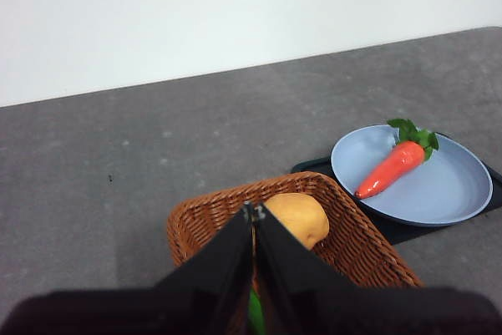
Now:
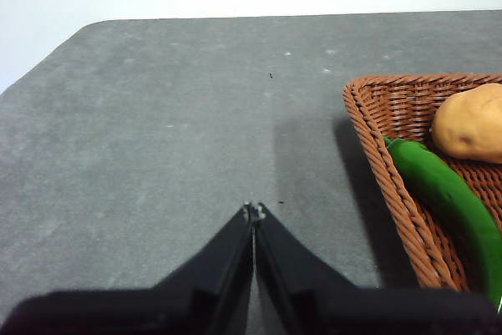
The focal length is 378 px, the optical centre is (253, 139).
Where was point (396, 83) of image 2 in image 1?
[212, 202]
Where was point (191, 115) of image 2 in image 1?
[30, 254]
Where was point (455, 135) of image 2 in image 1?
hidden
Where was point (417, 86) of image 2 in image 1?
[228, 200]
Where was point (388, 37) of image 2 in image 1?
[218, 106]
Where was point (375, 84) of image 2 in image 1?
[195, 207]
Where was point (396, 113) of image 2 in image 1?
[217, 224]
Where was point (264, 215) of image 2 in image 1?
on the gripper
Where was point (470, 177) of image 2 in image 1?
hidden
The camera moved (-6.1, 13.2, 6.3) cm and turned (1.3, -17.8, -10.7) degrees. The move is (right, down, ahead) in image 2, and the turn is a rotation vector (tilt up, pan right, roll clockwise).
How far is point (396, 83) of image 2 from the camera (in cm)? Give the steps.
In image 1: (212, 202)
Lens distortion: small
Corrected for the turn = (212, 202) rotated by (-1.3, 17.8, 10.7) degrees = (318, 214)
Shift in y = 214 - 83 = 131 px
Pixels from centre = 214 - 139 = 75 px
Depth = (focal length * move down - pixels from centre * move ahead) / shift = (378 * 13.2 - 75 * 6.3) / 131 = (4989.6 - 472.5) / 131 = 4517.1 / 131 = 34.5 cm
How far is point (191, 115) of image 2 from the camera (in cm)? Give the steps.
In image 1: (30, 254)
Lens distortion: small
Corrected for the turn = (30, 254) rotated by (-1.3, 17.8, 10.7) degrees = (151, 220)
Shift in y = 220 - 115 = 105 px
Pixels from centre = 220 - 139 = 81 px
Depth = (focal length * move down - pixels from centre * move ahead) / shift = (378 * 13.2 - 81 * 6.3) / 105 = (4989.6 - 510.3) / 105 = 4479.3 / 105 = 42.7 cm
